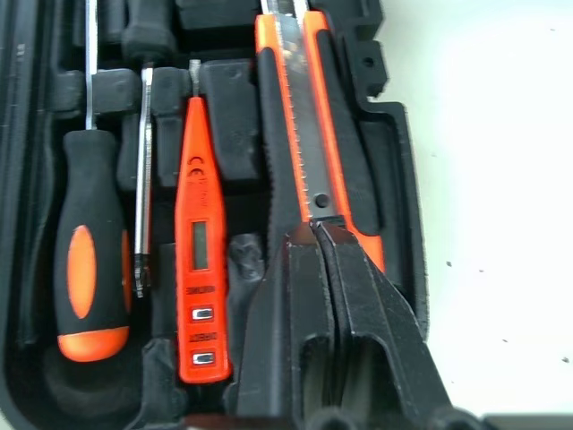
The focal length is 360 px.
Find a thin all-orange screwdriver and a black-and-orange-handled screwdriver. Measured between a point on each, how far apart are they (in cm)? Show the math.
Thin all-orange screwdriver: at (202, 242), depth: about 12.5 cm
Black-and-orange-handled screwdriver: at (89, 259), depth: about 11.9 cm
Difference across the image: about 3.7 cm
Depth difference = 12.5 - 11.9 = 0.6 cm
Total distance = sqrt(difference across the image^2 + depth difference^2) = sqrt(3.7^2 + 0.6^2) = 3.7 cm
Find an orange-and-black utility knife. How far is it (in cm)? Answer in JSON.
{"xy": [299, 116], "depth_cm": 13.1}
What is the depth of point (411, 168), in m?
0.128
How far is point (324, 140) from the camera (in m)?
0.128
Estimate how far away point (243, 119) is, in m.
0.136
